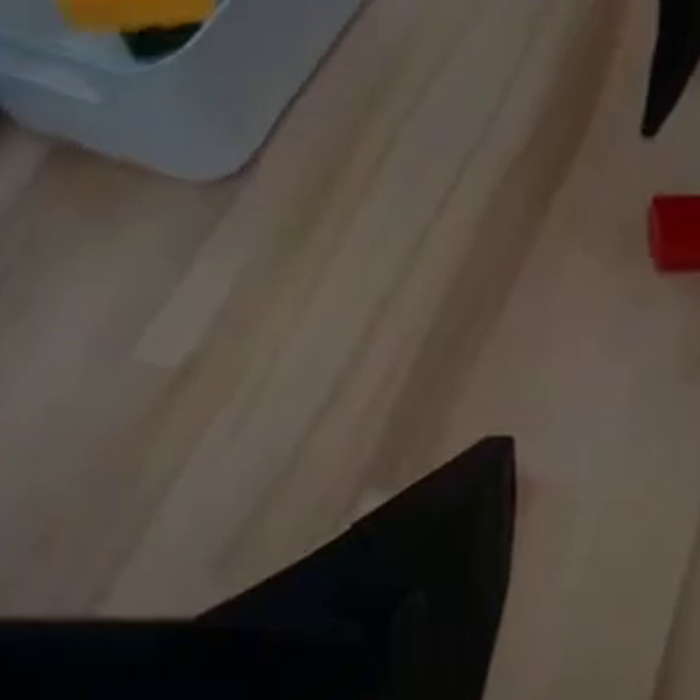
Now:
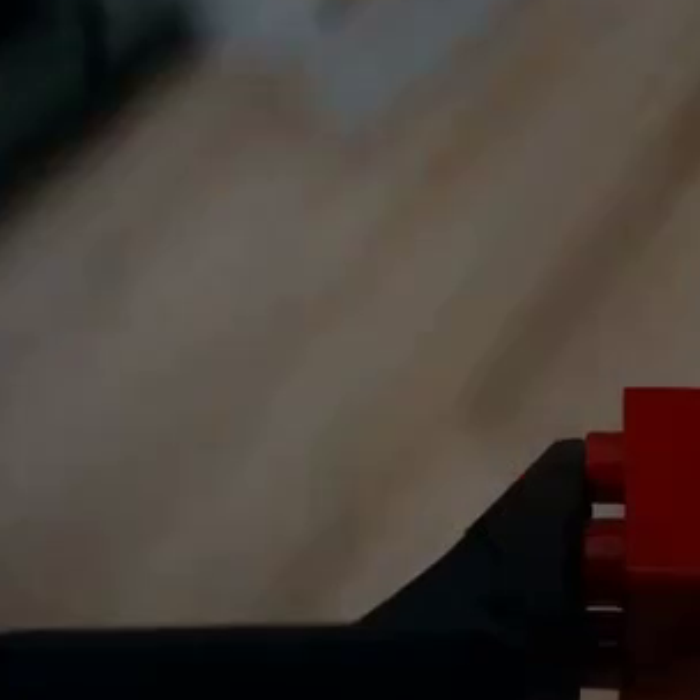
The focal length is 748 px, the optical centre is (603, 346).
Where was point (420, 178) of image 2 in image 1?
[278, 221]
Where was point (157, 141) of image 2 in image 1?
out of view
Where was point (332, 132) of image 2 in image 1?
[169, 184]
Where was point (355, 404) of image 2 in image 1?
[255, 468]
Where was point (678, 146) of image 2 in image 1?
[538, 156]
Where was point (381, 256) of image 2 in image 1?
[251, 309]
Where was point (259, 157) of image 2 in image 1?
[87, 222]
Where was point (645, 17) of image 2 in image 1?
[482, 32]
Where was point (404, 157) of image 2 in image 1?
[256, 202]
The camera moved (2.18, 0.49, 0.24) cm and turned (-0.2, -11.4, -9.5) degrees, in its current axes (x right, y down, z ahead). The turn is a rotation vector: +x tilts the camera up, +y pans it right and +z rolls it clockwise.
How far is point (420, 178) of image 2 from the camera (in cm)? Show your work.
Same point in image 1: (278, 221)
Lens distortion: small
Corrected for the turn = (278, 221) rotated by (0.2, 11.4, 9.5) degrees = (465, 189)
Shift in x = 465 - 420 = 45 px
Pixels from centre = 465 - 603 = -138 px
Depth = (focal length × move right - pixels from centre × move ahead) / shift = (748 × 2.18 - (-138) × 0.24) / 45 = (1630.64 - (-33.12)) / 45 = 1663.76 / 45 = 37.0 cm
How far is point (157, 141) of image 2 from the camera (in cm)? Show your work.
Same point in image 1: out of view, so can't triangulate
Depth by eye ≈ 38.6 cm
